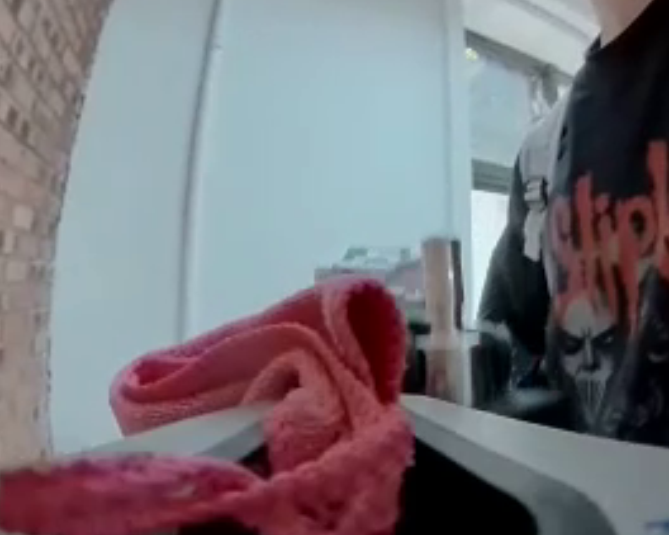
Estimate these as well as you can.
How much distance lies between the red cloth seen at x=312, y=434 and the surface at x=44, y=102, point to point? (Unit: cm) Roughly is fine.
About 108 cm.
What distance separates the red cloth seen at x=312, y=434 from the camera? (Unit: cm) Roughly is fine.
About 9 cm.
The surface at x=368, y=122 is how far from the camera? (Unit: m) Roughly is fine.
About 1.35 m.
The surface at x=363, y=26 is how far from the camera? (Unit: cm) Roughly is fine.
About 135 cm.
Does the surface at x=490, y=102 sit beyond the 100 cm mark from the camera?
Yes.
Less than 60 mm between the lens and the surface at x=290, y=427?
No.
